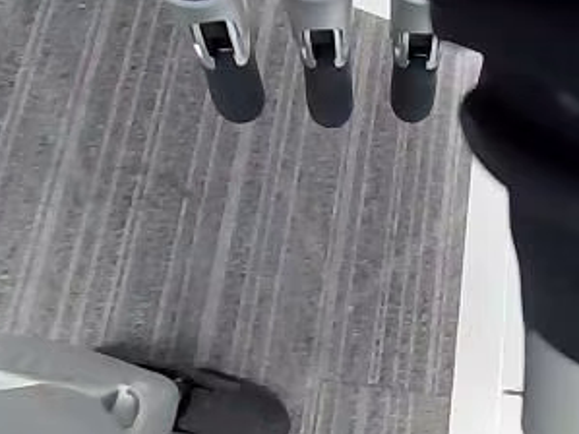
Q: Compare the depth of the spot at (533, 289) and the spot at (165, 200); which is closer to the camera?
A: In the comparison between the spot at (533, 289) and the spot at (165, 200), the closer to the camera is the spot at (533, 289).
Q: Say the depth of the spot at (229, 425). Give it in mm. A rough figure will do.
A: From the lens, the spot at (229, 425) is about 539 millimeters away.
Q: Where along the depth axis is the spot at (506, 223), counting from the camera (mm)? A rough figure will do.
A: Along the camera's viewing axis, the spot at (506, 223) is 611 millimeters out.
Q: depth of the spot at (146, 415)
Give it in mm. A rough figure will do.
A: As far as I can tell, the spot at (146, 415) is 428 millimeters from the camera.
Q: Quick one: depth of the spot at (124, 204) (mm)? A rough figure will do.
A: The spot at (124, 204) lies at roughly 560 millimeters from the camera.
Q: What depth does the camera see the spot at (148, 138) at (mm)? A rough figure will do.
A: The image puts the spot at (148, 138) at a depth of 570 millimeters.
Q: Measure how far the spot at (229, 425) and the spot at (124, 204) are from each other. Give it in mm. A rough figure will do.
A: The distance separating the spot at (229, 425) and the spot at (124, 204) is roughly 210 millimeters.
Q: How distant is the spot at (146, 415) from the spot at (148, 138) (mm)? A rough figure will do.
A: The real-world distance between the spot at (148, 138) and the spot at (146, 415) is approximately 249 millimeters.
